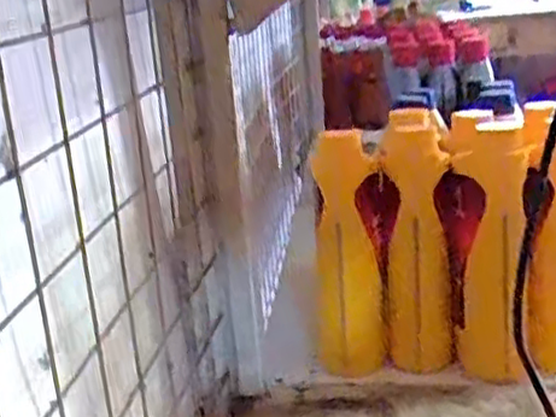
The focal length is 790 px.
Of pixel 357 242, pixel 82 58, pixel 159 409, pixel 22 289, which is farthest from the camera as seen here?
pixel 357 242

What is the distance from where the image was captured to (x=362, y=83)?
1893 millimetres

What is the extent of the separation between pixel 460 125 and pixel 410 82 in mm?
489

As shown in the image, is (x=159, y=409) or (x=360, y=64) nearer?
(x=159, y=409)

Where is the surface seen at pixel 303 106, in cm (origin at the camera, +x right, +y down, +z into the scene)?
(5.3, -21.4, 166.2)

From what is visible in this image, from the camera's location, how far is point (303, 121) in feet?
5.49

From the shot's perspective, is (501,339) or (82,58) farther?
(501,339)

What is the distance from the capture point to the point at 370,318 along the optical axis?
830 mm

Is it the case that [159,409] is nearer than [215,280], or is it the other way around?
[159,409]

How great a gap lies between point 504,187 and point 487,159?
0.103ft

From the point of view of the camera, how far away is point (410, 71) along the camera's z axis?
1259 mm

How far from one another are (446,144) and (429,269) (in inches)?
4.80

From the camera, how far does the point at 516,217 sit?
2.486 feet

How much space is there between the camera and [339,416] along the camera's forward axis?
722 mm

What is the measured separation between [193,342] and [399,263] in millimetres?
211

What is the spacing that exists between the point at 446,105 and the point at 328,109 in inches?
24.90

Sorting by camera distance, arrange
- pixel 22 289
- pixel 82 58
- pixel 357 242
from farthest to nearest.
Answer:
pixel 357 242
pixel 82 58
pixel 22 289

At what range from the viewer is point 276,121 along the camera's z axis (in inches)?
60.69

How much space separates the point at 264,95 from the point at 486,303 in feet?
2.57

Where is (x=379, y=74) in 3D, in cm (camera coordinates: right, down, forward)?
(24.8, -33.0, 195.5)

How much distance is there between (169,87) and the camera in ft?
2.13

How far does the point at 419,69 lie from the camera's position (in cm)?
126.0

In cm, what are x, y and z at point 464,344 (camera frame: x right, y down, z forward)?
(18.2, 13.2, 77.8)
